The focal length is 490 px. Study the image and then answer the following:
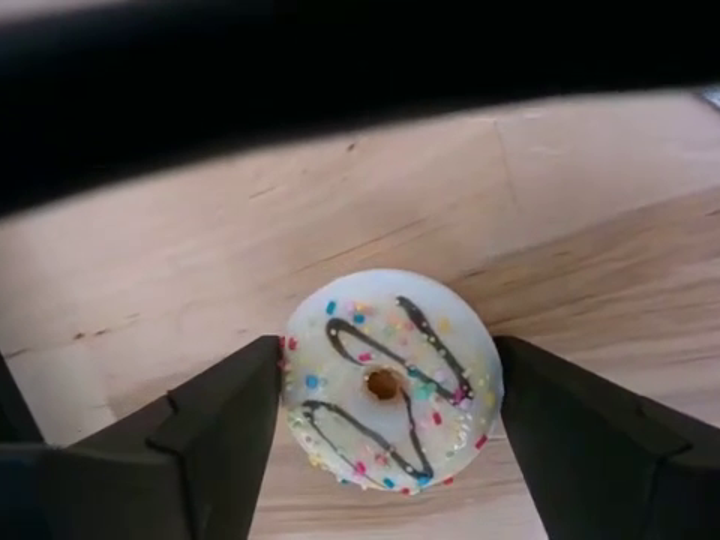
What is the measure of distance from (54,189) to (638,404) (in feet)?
0.455

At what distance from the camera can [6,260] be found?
135 mm

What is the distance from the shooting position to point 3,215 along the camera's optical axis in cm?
13.1

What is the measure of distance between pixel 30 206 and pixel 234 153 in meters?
0.063

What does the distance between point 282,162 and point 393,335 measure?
4.6 cm

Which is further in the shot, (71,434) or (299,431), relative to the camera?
(71,434)

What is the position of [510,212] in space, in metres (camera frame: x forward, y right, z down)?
(0.102, 0.031, -0.012)

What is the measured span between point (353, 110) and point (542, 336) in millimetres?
64

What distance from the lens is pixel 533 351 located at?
95mm

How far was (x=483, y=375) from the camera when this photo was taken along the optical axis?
9.6cm

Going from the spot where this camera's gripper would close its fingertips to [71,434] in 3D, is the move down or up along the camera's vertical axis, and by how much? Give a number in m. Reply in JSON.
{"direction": "down", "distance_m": 0.032}

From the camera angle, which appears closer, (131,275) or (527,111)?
(527,111)

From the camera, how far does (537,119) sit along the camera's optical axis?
0.096 meters

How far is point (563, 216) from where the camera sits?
0.100 meters

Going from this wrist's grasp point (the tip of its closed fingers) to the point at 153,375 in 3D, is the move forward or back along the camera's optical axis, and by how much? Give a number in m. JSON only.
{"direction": "forward", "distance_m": 0.026}

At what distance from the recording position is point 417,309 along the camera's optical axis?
0.095m

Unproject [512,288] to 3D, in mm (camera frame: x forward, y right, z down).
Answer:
(107, 33, 4)

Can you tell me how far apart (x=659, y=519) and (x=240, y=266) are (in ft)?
0.311

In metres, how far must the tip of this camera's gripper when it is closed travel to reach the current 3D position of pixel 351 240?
0.028

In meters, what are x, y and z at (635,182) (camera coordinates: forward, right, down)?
(0.095, 0.053, -0.017)

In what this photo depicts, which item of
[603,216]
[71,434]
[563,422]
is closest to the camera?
[563,422]

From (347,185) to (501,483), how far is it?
0.083 m

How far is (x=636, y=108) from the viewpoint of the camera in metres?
0.092

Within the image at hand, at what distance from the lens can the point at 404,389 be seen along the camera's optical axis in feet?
0.326

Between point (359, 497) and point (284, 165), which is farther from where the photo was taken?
point (359, 497)

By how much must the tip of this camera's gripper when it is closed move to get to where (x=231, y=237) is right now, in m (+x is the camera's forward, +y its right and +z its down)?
(0.008, -0.039, -0.028)

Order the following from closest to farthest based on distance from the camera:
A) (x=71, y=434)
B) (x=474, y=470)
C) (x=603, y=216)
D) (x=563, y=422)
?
(x=563, y=422)
(x=603, y=216)
(x=474, y=470)
(x=71, y=434)
